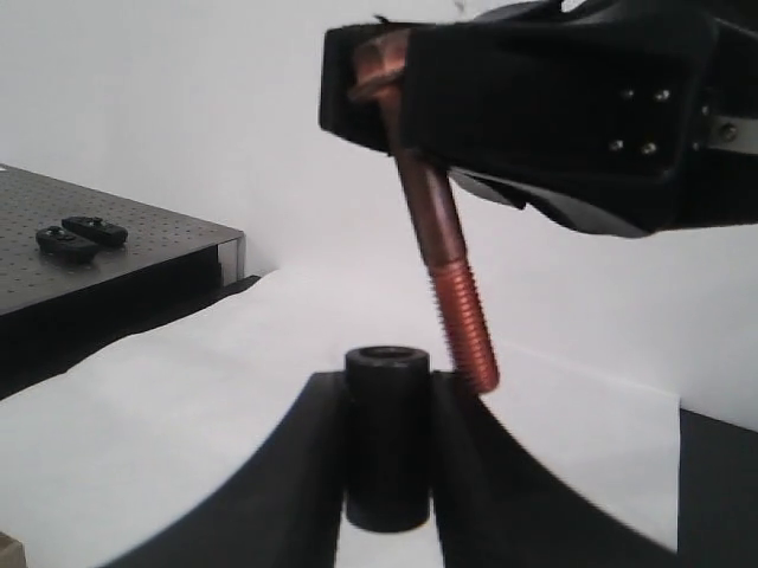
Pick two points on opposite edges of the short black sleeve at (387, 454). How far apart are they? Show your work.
Real span ≈ 3.4 cm
Edges: (387, 346), (387, 533)
Span in the image = 533 - 346 = 187 px
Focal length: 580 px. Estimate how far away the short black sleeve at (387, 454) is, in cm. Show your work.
Depth = focal length · real span / span in the image = 580 · 3.4 / 187 = 10.5 cm
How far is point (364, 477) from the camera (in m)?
0.11
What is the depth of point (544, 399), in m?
0.64
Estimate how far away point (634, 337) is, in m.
0.69
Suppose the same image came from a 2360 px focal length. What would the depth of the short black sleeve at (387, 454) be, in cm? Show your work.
Depth = focal length · real span / span in the image = 2360 · 3.4 / 187 = 42.9 cm
